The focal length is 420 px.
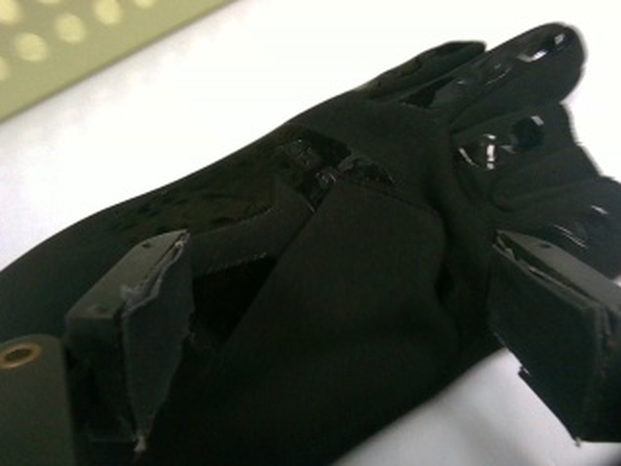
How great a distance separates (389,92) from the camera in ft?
0.506

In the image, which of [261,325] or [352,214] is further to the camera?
[352,214]

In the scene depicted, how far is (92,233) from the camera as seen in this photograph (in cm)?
12.6

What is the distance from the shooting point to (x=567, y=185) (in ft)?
0.412

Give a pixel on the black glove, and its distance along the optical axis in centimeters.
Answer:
(330,292), 10.5 centimeters

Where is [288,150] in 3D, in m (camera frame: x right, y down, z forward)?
(-0.007, -0.028, 0.141)

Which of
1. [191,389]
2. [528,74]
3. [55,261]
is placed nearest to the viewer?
[191,389]

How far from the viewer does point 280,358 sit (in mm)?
99

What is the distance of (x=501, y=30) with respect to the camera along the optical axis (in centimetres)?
17.3

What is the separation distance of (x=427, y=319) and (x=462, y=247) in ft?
0.077

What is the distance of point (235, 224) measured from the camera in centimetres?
12.1

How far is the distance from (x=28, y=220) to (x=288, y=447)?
11.6 cm

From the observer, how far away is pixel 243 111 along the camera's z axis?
15.8 cm

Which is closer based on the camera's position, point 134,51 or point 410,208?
point 410,208

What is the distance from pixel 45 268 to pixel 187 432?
0.064m

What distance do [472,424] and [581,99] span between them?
0.122 m

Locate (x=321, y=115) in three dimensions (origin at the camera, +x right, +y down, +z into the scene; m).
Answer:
(0.004, -0.042, 0.150)

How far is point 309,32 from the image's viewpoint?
0.577 ft
